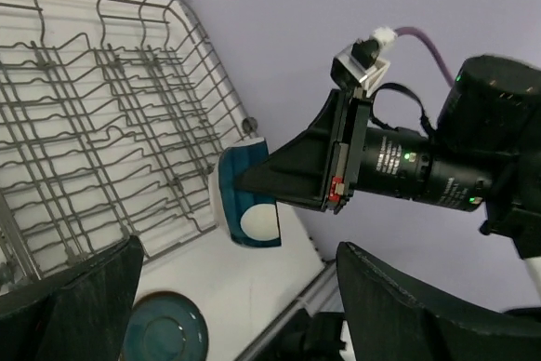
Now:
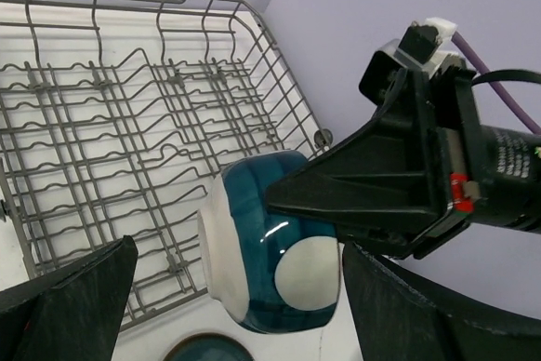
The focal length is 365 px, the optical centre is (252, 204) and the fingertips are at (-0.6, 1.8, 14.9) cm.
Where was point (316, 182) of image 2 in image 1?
[266, 172]
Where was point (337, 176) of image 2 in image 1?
[279, 169]
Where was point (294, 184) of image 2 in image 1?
[253, 173]
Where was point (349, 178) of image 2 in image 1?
[285, 171]
